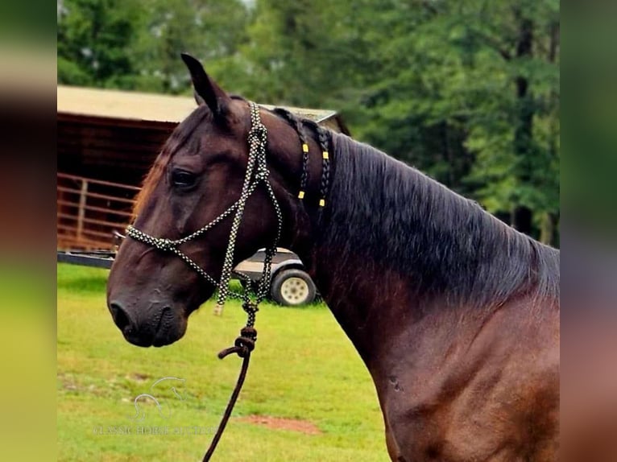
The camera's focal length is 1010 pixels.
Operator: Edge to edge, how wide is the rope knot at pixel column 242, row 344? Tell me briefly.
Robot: 5cm or so.
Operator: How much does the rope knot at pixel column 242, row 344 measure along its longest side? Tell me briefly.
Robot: Probably 11cm.
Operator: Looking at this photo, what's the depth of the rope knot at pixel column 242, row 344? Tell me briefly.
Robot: Estimated at 249cm.
